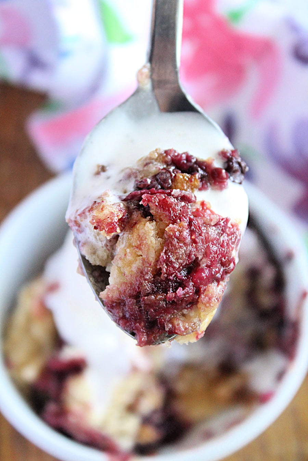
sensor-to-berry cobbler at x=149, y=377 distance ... 8.8 inches.
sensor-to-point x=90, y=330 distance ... 8.4 inches.
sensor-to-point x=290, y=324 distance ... 8.5 inches.
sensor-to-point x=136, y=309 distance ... 6.5 inches.
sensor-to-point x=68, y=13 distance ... 9.7 inches.
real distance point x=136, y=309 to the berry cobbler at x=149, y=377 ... 2.5 inches.
